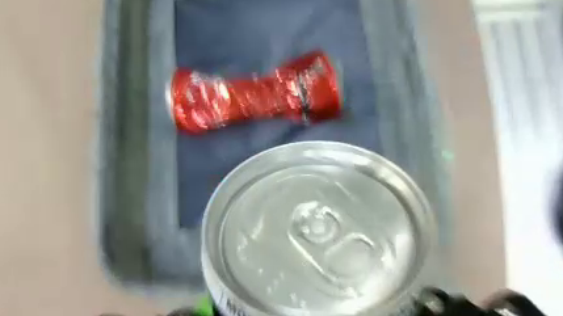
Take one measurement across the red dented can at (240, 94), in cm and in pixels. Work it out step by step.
Physical span ≈ 12.2 cm
Edge pixels: (170, 104), (339, 82)
Span in the image = √((339 - 170)² + (104 - 82)²) = 170 px
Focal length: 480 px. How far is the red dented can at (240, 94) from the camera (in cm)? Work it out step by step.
Depth = focal length · physical span / span in the image = 480 · 12.2 / 170 = 34.4 cm
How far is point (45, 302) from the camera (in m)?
0.391
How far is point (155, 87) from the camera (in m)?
0.395
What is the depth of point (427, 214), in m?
0.105
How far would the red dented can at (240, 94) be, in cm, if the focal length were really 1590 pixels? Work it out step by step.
Depth = focal length · physical span / span in the image = 1590 · 12.2 / 170 = 114.1 cm
